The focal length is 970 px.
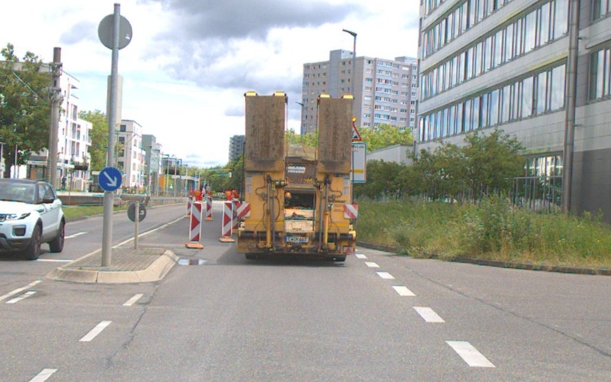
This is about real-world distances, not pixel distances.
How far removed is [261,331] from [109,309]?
102 inches

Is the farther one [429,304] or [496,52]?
[496,52]

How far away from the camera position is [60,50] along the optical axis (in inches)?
2005

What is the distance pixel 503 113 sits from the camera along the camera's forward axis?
56.0 m

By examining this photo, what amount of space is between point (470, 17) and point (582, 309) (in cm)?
5347

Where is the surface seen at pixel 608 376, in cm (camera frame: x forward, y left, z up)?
(860, -267, -155)

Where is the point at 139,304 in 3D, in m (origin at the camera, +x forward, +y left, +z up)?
(13.09, 2.23, -1.46)

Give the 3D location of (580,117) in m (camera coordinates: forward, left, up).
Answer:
(43.24, -12.18, 3.10)

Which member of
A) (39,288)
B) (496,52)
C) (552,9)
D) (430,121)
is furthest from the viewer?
(430,121)

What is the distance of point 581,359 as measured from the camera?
9.44 m

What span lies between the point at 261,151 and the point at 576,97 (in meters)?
26.6

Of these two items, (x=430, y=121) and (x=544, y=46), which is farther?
(x=430, y=121)

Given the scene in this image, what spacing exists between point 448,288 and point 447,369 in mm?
7642

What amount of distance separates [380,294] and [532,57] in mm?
38110

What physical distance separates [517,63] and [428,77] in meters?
24.7

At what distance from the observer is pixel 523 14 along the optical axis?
172 feet

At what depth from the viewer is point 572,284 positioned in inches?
697

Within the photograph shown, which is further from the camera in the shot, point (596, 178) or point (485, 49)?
point (485, 49)

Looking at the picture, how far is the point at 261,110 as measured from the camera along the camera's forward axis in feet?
65.7

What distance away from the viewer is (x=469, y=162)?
3374 centimetres

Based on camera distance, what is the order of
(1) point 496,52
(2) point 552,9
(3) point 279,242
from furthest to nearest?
(1) point 496,52, (2) point 552,9, (3) point 279,242

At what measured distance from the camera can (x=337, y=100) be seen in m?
20.2

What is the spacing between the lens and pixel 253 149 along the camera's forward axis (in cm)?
2005
